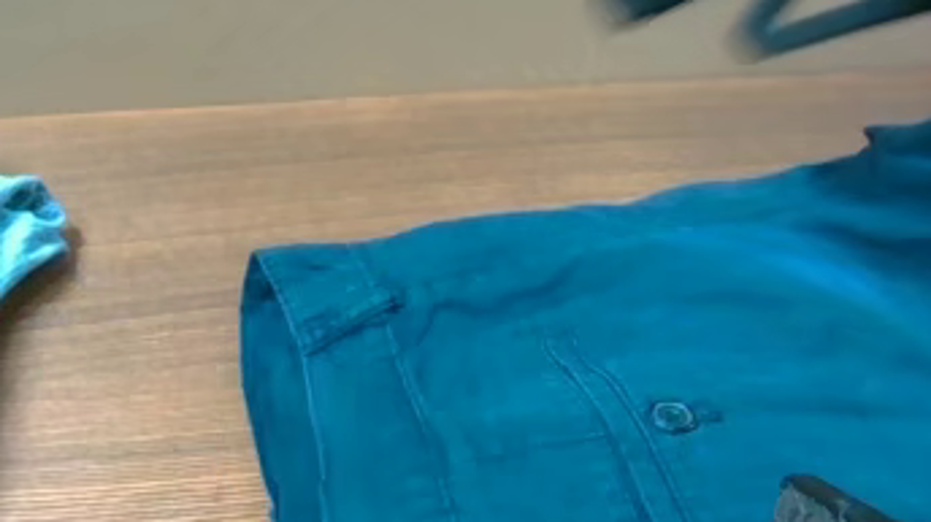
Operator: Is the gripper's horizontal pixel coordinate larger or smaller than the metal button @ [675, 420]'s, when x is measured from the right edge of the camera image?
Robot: larger
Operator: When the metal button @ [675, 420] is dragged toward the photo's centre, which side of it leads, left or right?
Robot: left
